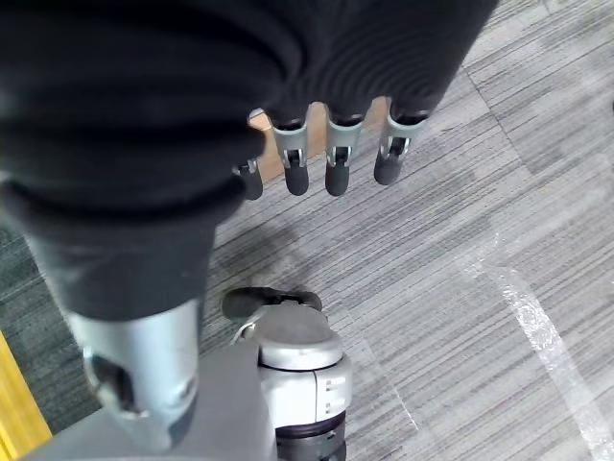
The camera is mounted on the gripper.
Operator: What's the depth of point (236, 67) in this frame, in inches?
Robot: About 2 inches.
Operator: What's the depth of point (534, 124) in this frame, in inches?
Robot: About 23 inches.
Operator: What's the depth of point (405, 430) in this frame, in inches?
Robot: About 22 inches.
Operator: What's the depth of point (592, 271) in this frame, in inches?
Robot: About 23 inches.
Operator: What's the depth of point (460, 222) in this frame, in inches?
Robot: About 23 inches.
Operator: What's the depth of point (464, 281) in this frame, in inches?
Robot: About 23 inches.
